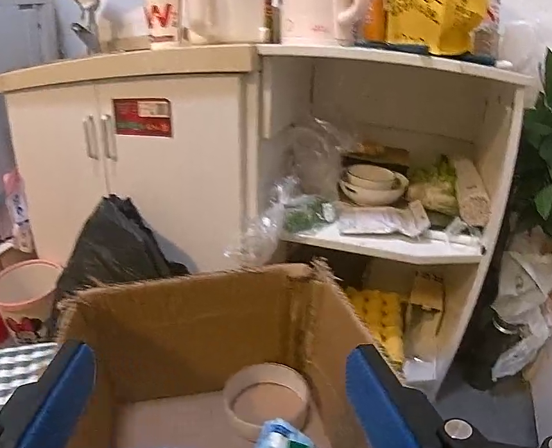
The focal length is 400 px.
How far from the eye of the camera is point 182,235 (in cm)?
84.1

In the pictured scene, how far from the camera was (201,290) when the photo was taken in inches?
13.12

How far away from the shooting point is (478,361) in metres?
0.945

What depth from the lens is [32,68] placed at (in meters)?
0.761

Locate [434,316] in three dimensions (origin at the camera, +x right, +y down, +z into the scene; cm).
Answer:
(44.2, 24.6, 101.0)

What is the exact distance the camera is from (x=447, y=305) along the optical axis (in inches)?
38.59

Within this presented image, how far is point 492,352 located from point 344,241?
0.563 metres

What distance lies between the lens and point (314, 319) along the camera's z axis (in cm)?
36.4

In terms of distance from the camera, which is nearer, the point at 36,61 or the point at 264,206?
the point at 264,206

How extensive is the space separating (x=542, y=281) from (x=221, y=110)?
0.826 m

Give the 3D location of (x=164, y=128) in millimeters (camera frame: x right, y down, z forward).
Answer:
(-216, -190, 748)

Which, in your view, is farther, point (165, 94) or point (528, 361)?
point (528, 361)

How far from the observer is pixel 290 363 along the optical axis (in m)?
0.399

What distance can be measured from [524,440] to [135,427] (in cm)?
98.9

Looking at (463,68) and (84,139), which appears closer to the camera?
(463,68)

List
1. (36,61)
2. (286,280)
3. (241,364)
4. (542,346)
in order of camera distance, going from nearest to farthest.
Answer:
(286,280) < (241,364) < (542,346) < (36,61)

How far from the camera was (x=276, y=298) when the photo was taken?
0.359 m

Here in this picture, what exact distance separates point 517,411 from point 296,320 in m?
0.927

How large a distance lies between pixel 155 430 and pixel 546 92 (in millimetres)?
838

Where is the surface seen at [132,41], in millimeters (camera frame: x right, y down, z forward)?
(-439, -591, 1113)

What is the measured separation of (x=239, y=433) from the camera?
342mm

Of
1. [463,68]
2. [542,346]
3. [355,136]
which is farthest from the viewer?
[542,346]

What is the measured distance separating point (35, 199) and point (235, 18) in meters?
0.726
